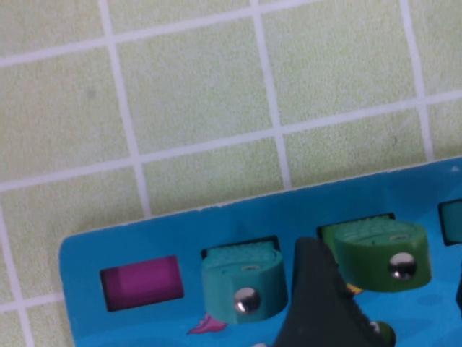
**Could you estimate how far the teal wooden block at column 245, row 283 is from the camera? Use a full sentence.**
The teal wooden block at column 245, row 283 lies at roughly 10.8 cm from the camera.

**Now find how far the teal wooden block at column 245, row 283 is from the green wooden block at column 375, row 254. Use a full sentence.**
The real-world distance between the green wooden block at column 375, row 254 and the teal wooden block at column 245, row 283 is approximately 3.2 cm.

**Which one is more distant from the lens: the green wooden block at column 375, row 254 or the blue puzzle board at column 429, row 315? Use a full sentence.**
Between the green wooden block at column 375, row 254 and the blue puzzle board at column 429, row 315, the object deeper in the scene is the blue puzzle board.

